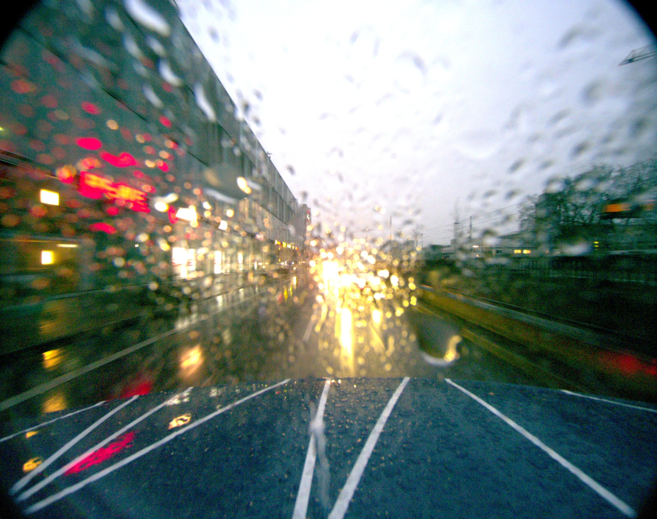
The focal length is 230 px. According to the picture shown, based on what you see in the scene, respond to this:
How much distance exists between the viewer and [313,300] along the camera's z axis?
9.51 meters

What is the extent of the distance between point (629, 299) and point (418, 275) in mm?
5817

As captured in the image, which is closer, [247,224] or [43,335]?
[43,335]

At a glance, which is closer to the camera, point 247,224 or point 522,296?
point 522,296

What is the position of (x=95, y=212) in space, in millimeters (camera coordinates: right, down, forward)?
(-10266, -2170, 10121)

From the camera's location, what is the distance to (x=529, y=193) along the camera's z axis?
49442 mm

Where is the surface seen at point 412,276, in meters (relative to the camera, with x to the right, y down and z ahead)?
(3.30, 0.56, 9.21)

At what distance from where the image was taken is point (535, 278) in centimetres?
1220

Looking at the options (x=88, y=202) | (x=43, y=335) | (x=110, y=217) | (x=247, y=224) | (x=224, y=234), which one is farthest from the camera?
(x=224, y=234)

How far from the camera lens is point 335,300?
960 cm

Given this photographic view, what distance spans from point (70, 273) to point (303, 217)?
180 feet

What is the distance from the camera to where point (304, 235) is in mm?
73357

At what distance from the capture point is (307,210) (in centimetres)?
7930

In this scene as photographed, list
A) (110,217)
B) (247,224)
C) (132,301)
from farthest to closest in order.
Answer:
(247,224) → (110,217) → (132,301)

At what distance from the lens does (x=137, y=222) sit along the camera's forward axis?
39.7 ft

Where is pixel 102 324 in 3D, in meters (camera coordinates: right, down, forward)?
(-6.18, 1.69, 6.28)

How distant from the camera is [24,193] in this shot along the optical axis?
16.4 feet

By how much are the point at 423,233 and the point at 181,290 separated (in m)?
26.4

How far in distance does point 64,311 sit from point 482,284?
61.0ft

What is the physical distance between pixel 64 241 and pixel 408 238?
1406 inches

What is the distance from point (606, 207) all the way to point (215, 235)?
2368 centimetres

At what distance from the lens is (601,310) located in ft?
24.4
